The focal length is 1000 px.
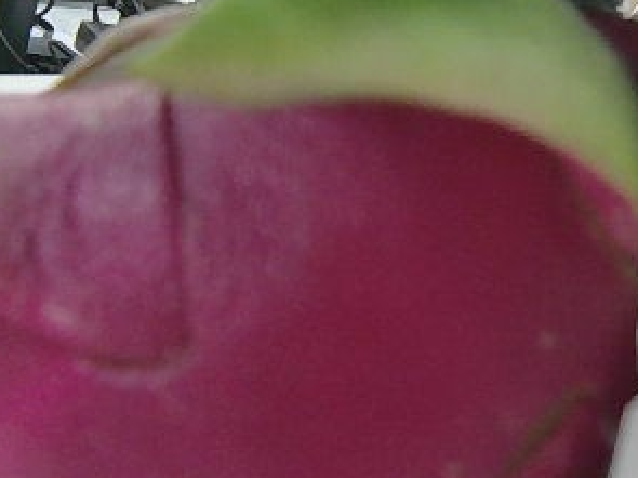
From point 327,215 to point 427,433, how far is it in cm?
2.0

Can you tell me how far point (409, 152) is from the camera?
81 millimetres

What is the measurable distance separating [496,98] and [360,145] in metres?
0.012

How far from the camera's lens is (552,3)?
8.4 centimetres

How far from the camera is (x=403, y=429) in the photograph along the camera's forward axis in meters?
0.083

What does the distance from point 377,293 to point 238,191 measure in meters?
0.014

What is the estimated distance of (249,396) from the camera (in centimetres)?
8.4

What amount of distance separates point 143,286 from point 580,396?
0.037 metres

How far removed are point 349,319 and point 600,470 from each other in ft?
0.080

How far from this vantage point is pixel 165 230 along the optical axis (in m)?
0.084

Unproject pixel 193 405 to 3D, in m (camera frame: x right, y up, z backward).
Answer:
(-0.010, -0.014, -0.085)

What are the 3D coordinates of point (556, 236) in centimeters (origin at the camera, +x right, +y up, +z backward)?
(2.0, 0.0, -8.1)

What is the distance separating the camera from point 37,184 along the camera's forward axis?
8.7cm

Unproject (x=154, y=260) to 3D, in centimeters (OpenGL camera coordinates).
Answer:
(-1.3, -0.2, -8.4)

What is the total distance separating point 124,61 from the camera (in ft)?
0.308

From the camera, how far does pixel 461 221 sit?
0.081 m

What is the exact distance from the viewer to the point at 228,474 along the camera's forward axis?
85 mm

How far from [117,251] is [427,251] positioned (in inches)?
0.99
